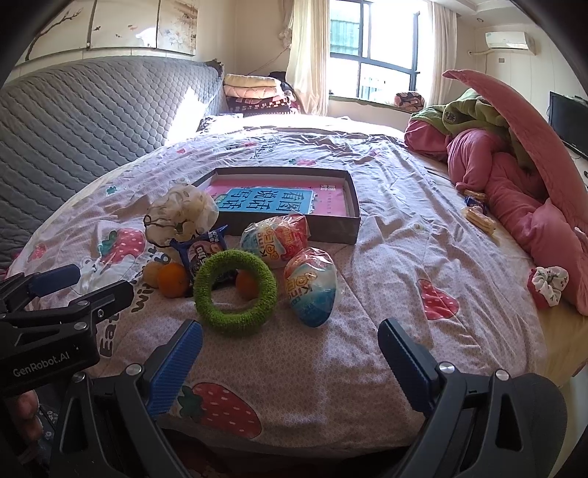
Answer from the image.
Input: Is the spot at 327,316 or the spot at 352,310 the nearer one?
[a] the spot at 352,310
[b] the spot at 327,316
Output: [b] the spot at 327,316
Input: nearer the camera? the spot at 112,171 or the spot at 189,393
[a] the spot at 189,393
[b] the spot at 112,171
Output: [a] the spot at 189,393
Input: which is nearer, the spot at 343,270 or the spot at 385,108
[a] the spot at 385,108
[b] the spot at 343,270
Output: [b] the spot at 343,270
Input: How far from the camera would you say the spot at 211,93 is?
[a] 126.2 inches
[b] 51.0 inches
[c] 80.2 inches
Output: [b] 51.0 inches
Input: how far away is the spot at 385,108 from the spot at 352,310
[a] 120.9 inches
[b] 220.5 inches
[c] 733.2 inches
[d] 402.1 inches
Output: [a] 120.9 inches
